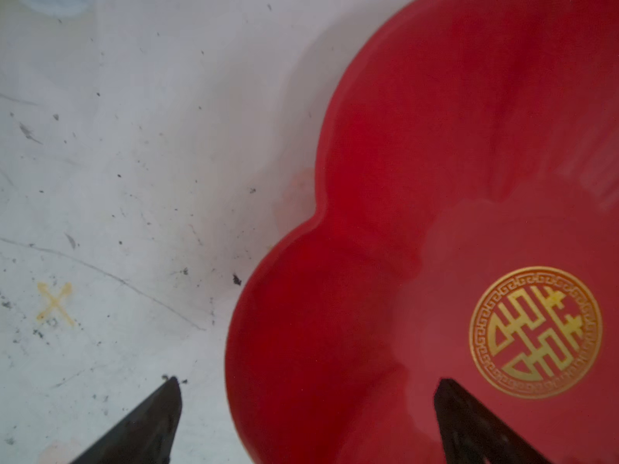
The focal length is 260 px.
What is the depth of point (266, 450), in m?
0.09
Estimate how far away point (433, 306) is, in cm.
12.5
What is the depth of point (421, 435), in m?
0.13
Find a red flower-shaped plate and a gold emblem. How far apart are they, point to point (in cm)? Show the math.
Red flower-shaped plate: at (447, 161), depth ≈ 11.1 cm
Gold emblem: at (536, 333), depth ≈ 12.4 cm
Difference in the image plane ≈ 8.8 cm
Depth difference = 12.4 - 11.1 = 1.3 cm
Distance = √(difference in the image plane² + depth difference²) = √(8.8² + 1.3²) = 8.9 cm
